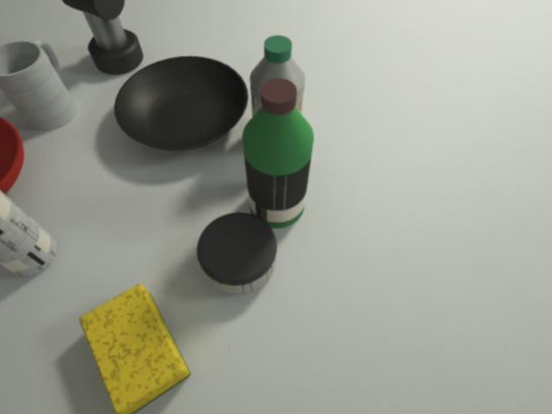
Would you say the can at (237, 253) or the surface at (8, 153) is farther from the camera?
The surface at (8, 153)
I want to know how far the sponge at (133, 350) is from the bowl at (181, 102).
Roughly 0.351 meters
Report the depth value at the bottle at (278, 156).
Roughly 0.327 meters
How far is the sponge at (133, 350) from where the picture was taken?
Roughly 0.331 meters
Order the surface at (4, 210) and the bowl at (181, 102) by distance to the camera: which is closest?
The surface at (4, 210)
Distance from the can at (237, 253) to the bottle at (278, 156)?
Roughly 0.115 meters
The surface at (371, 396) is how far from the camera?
Roughly 0.343 meters
